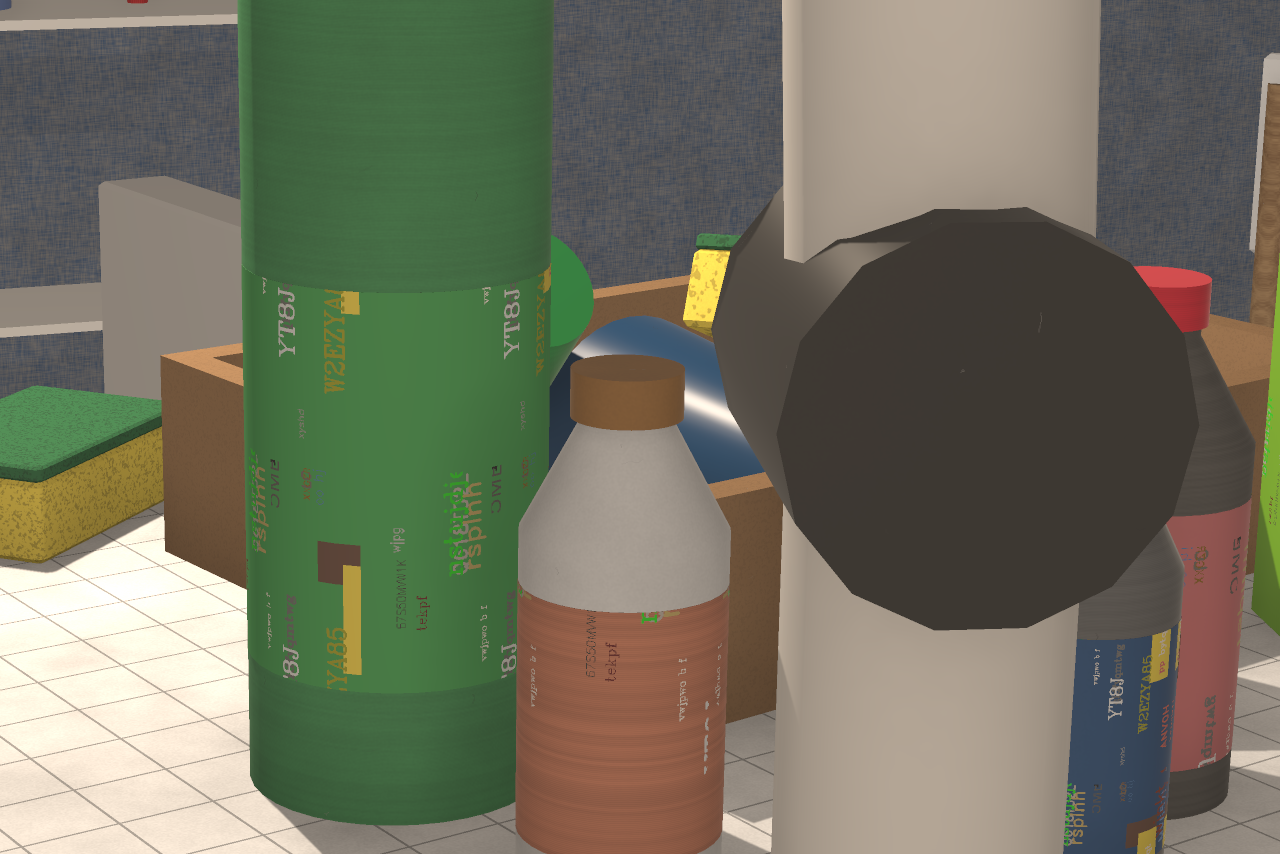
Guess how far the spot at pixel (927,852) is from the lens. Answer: 0.593 metres
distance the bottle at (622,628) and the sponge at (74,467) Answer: 0.381 metres
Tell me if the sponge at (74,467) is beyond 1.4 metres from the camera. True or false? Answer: false
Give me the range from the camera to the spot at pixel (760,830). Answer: 0.798 metres
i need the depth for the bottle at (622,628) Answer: 0.718 metres
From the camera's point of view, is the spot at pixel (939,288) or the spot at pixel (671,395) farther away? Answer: the spot at pixel (671,395)
